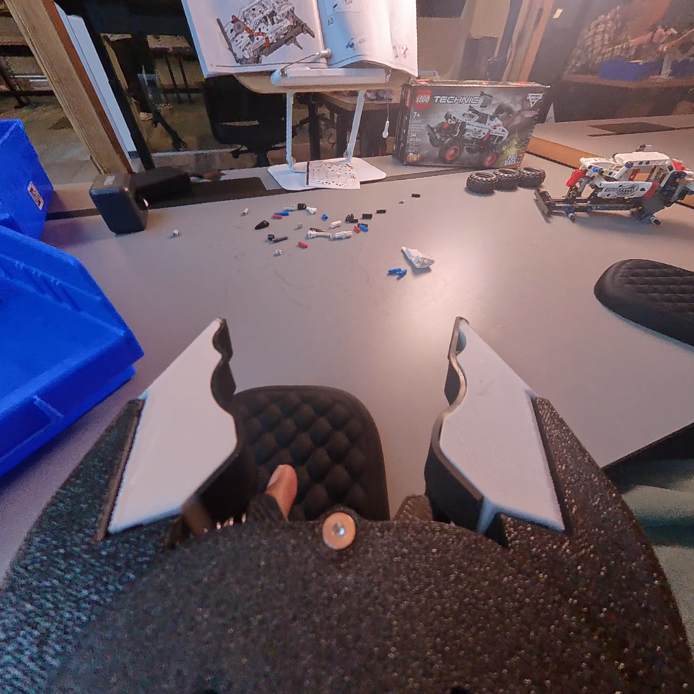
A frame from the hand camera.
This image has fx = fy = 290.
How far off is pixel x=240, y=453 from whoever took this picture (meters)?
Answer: I'd say 0.070 m.
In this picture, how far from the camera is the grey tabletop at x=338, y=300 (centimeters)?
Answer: The camera is 32.5 cm from the grey tabletop at x=338, y=300.
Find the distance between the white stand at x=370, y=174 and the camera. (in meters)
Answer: 0.621 m, roughly.
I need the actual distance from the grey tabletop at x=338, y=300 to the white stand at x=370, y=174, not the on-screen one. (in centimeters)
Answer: It's about 43.8 cm.
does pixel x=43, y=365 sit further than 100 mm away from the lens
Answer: yes
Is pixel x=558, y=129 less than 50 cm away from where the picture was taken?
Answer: no
